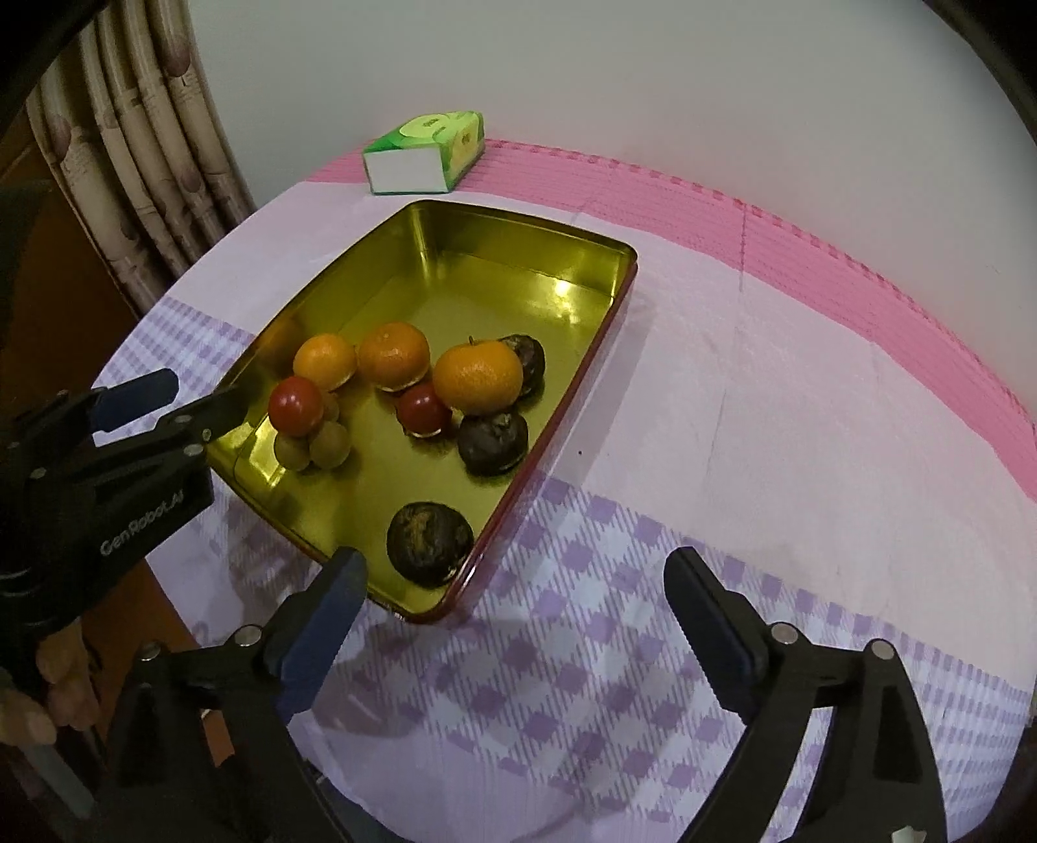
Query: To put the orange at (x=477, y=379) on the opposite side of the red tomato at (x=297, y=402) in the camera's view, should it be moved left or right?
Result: Left.
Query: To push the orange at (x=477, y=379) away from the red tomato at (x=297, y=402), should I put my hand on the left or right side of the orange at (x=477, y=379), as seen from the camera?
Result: Left.
